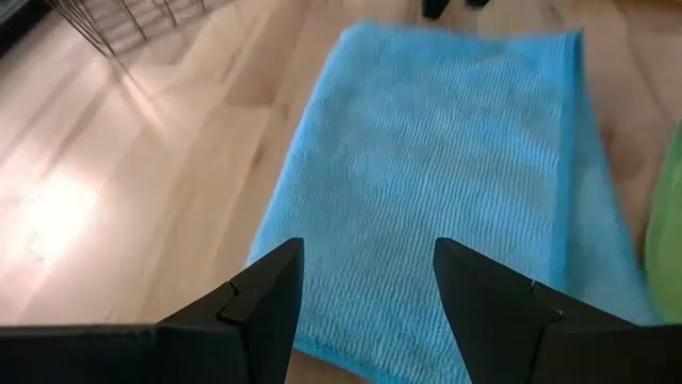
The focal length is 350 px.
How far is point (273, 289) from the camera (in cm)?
7.2
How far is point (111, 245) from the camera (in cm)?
18.5
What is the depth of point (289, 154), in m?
0.193
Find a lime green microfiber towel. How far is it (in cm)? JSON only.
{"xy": [664, 234], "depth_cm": 15.0}
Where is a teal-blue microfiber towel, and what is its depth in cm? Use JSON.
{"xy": [445, 148], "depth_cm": 18.1}
